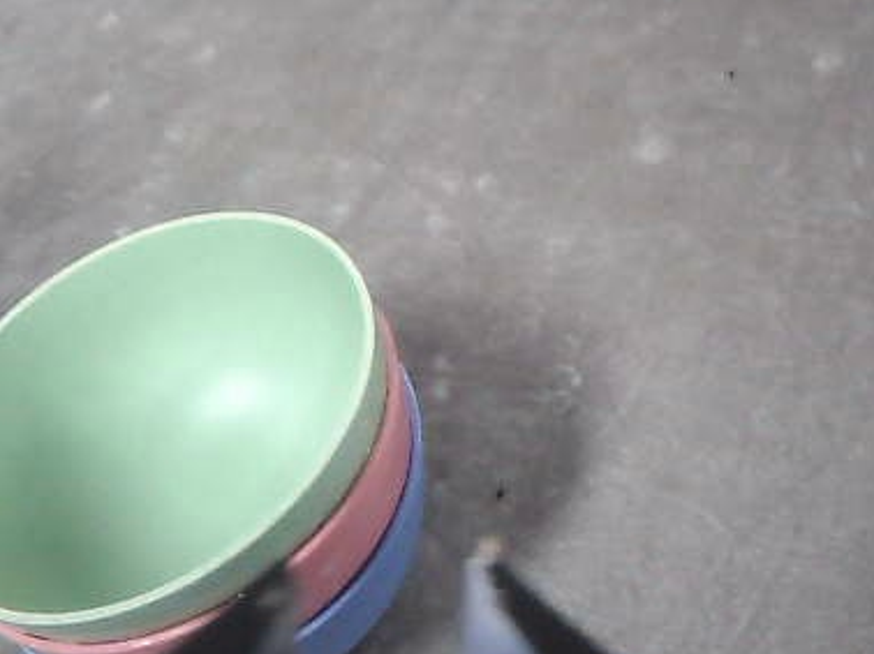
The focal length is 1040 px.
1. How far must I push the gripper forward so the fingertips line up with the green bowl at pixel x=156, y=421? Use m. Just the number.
0.236
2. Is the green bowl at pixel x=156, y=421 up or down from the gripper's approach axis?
down
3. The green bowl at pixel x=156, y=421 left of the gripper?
yes
